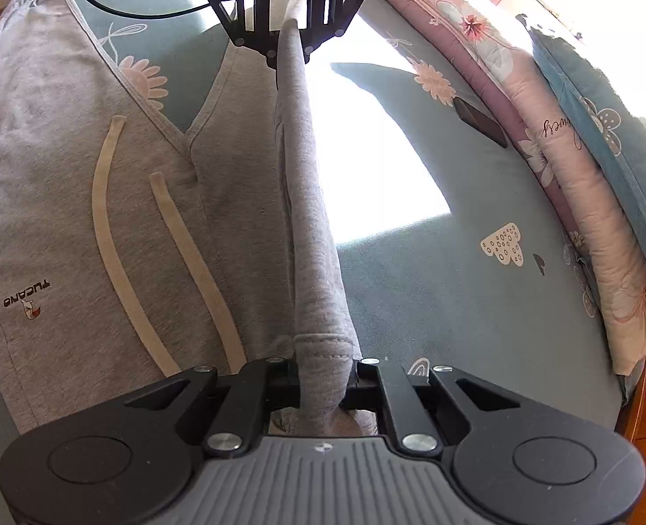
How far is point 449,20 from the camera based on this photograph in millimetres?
663

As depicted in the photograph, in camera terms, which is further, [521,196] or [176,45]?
[521,196]

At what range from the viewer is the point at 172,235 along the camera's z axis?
26.5 cm

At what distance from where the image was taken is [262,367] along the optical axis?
0.315 ft

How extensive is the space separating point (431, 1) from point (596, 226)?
72.9 centimetres

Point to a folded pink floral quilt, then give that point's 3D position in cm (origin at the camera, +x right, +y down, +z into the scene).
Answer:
[570,174], at (53.3, -19.4, 54.7)

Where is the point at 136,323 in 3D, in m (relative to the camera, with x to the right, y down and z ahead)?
(-0.145, 0.046, 0.225)

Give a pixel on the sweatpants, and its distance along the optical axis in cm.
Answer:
[68, 178], 24.3 cm

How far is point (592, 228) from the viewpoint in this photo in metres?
0.53

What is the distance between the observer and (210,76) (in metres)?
0.37

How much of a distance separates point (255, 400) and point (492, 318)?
1.314 feet

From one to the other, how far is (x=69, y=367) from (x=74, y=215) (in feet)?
0.44

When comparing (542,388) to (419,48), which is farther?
(419,48)

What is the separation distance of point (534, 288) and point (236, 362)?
473 mm

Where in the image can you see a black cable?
(127, 14)

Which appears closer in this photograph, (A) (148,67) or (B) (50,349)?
(B) (50,349)

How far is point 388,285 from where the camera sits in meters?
0.34

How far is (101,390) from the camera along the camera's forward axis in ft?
0.64

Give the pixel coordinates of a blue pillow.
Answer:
[610, 143]

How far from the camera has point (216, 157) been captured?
0.31 metres

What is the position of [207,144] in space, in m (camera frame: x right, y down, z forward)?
(-0.121, -0.125, 0.317)
